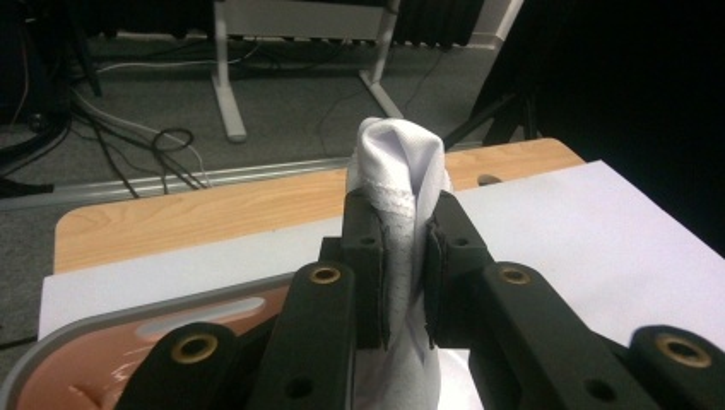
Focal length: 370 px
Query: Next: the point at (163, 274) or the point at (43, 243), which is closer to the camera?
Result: The point at (163, 274).
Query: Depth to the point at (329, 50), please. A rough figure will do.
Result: 213cm.
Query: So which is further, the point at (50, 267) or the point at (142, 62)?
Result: The point at (142, 62).
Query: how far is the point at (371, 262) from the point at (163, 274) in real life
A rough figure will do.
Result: 32cm.
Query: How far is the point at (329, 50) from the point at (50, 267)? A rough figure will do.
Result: 168cm.
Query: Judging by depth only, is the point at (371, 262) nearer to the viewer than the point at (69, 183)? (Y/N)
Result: Y.
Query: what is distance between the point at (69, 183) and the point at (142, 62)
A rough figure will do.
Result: 78cm.
